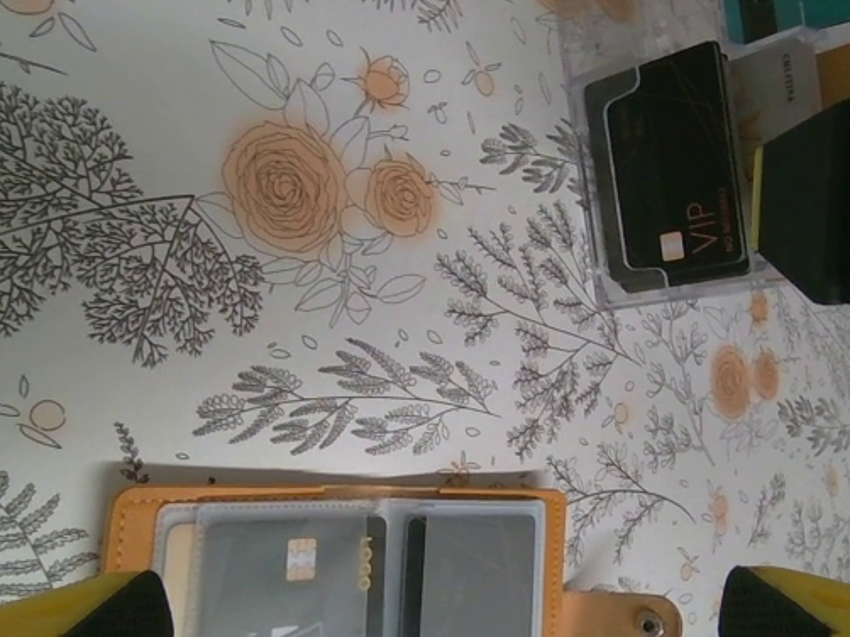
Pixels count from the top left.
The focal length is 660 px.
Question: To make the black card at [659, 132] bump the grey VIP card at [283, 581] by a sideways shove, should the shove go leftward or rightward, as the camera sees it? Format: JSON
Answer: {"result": "leftward"}

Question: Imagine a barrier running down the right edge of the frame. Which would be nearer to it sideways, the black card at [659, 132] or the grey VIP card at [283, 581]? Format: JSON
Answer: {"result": "the black card"}

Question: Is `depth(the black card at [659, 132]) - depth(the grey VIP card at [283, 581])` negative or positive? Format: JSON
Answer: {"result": "positive"}

